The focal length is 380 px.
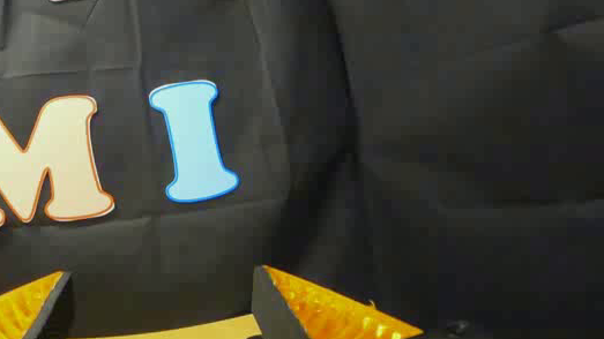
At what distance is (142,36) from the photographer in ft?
2.350

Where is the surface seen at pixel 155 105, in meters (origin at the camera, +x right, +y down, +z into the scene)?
(-0.294, -0.150, 0.722)

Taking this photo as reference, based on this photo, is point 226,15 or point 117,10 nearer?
point 117,10

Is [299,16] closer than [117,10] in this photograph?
No

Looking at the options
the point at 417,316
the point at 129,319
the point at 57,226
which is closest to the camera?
the point at 57,226

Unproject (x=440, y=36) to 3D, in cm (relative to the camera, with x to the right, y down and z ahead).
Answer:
(30.3, -27.9, 69.4)

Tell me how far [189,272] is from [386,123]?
561 mm

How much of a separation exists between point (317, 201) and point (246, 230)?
191 mm

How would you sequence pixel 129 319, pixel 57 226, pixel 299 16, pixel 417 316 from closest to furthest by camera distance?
pixel 57 226
pixel 129 319
pixel 417 316
pixel 299 16

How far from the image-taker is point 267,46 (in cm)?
85.9

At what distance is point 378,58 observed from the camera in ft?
2.765

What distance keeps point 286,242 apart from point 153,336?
1.256 ft

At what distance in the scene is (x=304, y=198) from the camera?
2.903 feet

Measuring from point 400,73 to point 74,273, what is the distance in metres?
0.832

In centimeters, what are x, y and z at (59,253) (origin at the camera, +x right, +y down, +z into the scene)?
(-45.9, 20.3, 62.4)

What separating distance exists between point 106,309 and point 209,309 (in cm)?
22.7

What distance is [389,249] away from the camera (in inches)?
34.15

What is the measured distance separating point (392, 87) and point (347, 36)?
0.684ft

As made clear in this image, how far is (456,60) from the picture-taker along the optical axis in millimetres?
674

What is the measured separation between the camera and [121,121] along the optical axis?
69.1 centimetres

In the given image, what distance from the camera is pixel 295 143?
0.866 meters

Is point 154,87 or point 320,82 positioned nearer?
point 154,87

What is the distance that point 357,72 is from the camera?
905 millimetres
